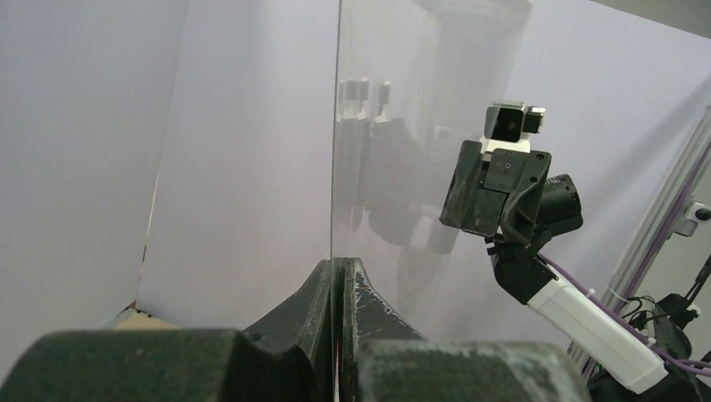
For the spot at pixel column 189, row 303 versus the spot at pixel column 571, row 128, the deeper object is the spot at pixel column 189, row 303.
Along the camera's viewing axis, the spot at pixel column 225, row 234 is 83.4 cm out.
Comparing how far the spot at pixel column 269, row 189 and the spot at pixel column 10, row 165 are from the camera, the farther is the spot at pixel column 269, row 189.
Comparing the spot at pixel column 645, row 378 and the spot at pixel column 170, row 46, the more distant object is the spot at pixel column 170, row 46.
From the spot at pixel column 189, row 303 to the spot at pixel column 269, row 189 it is 36.7 cm.
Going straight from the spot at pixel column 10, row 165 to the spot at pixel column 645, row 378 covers 87.1 cm.
